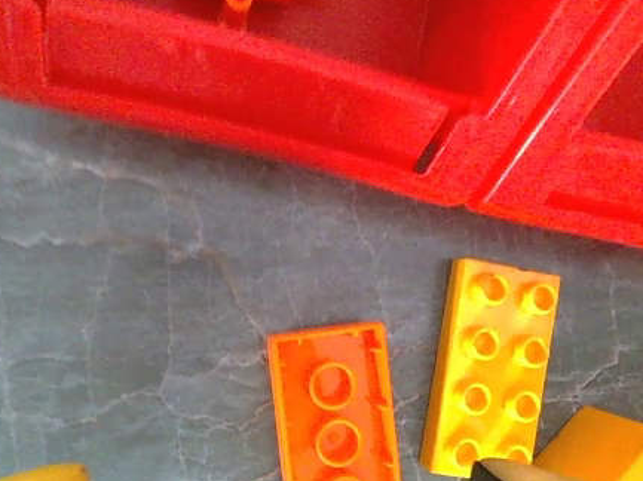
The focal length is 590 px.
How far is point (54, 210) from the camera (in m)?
0.160
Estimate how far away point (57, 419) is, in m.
0.160
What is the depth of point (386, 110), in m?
0.132
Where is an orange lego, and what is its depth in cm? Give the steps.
Pixel: (328, 371)
Endpoints: (279, 452), (396, 438)
Size in pixels = sqrt((396 - 279)**2 + (452 - 438)**2) = 118 px
Real size ~ 3.3 cm
Distance = focal length * real size / size in pixels = 590 * 3.3 / 118 = 16.5 cm
